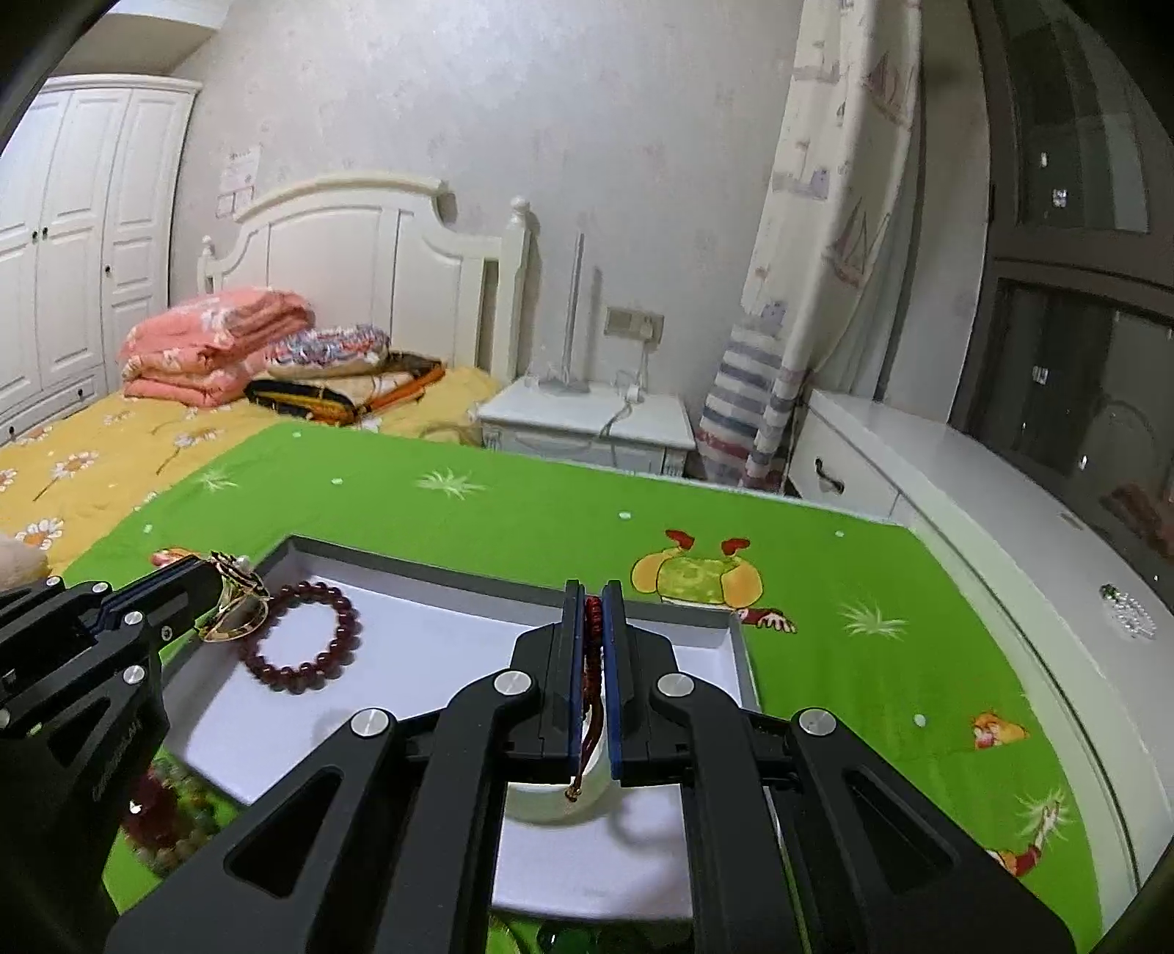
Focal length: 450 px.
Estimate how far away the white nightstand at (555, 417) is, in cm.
111.1
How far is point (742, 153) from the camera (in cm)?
102.9
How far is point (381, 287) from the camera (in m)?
1.304
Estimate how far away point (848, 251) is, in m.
0.669
